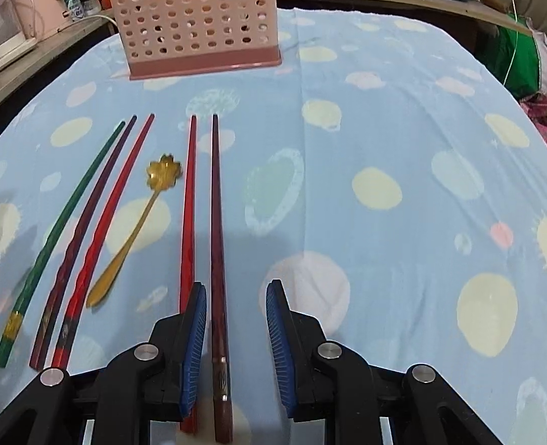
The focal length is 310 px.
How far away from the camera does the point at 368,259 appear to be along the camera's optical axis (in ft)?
0.540

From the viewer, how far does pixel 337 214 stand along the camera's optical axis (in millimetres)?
184

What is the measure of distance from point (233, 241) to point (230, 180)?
0.162ft

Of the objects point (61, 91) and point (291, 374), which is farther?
point (61, 91)

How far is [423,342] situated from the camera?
0.134 meters

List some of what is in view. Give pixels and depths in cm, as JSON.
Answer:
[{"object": "dark brown chopstick", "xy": [216, 254], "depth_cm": 17.1}, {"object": "gold spoon", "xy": [142, 223], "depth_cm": 18.9}, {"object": "pink perforated basket", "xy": [197, 16], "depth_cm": 27.0}, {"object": "blue dotted tablecloth", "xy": [384, 127], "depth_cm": 23.3}]

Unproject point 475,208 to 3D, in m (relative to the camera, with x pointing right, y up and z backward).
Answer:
(0.138, 0.008, -0.180)

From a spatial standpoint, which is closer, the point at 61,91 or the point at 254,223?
the point at 254,223

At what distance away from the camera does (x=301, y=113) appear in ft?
0.820

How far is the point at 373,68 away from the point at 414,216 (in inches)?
8.20

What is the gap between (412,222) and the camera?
0.581 ft

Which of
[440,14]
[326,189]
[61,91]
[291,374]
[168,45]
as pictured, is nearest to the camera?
[291,374]

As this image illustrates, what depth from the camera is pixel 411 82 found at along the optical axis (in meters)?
0.284

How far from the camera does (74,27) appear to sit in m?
0.545

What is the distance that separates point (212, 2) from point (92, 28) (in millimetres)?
462

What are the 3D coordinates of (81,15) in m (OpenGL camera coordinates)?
(-0.571, 0.645, -0.674)

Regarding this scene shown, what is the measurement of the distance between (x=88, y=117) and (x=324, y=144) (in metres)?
0.251

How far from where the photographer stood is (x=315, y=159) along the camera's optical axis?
21.4cm
